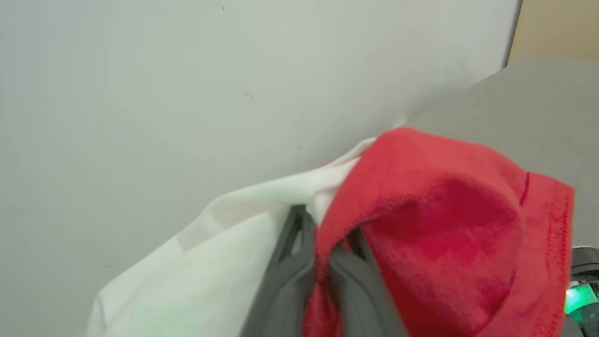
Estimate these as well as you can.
Which one is more distant from the lens: the spot at pixel (79, 255) or the spot at pixel (311, 138)?
That's the spot at pixel (311, 138).
I'm checking: the spot at pixel (125, 147) further than 0.3 m from the camera?
yes
In this picture, how far from the camera is the spot at pixel (130, 2)?
0.537 m or so.
the camera and the spot at pixel (143, 196) less than 0.9 m apart?
yes
How far are the spot at pixel (176, 33) and the spot at pixel (311, 138) from each other?
Roughly 0.401 m.
depth of the spot at pixel (176, 33)
Close to 0.595 m.
